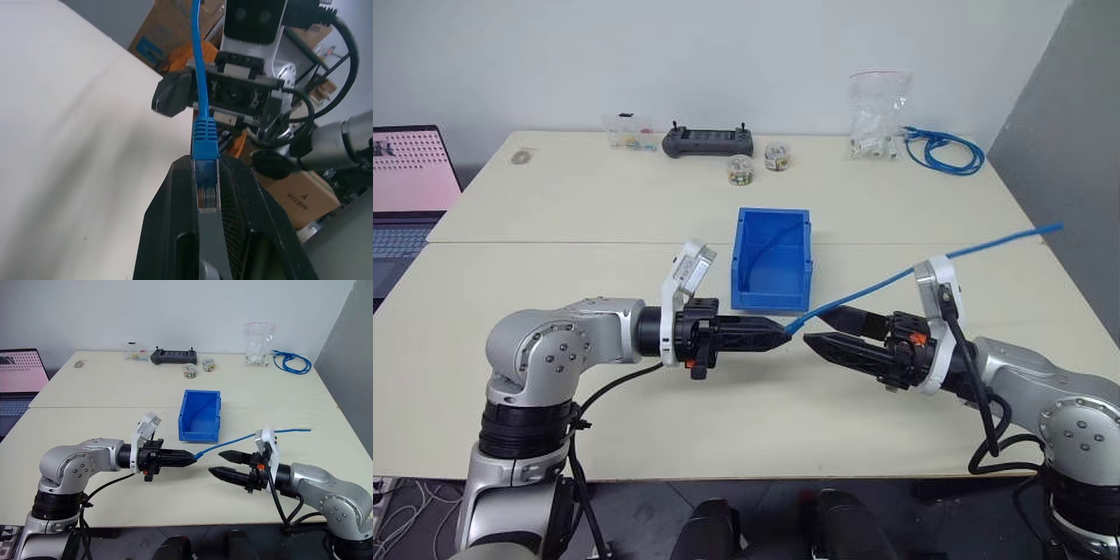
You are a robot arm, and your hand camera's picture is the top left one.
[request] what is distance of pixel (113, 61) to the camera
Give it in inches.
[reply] 19.5in
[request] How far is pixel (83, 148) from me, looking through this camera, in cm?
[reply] 28.0cm
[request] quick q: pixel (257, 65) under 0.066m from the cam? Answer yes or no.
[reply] no
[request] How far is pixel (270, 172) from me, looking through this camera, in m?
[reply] 0.355m
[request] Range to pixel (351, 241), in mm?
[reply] 215mm
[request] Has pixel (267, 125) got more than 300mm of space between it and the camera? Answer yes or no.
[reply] no
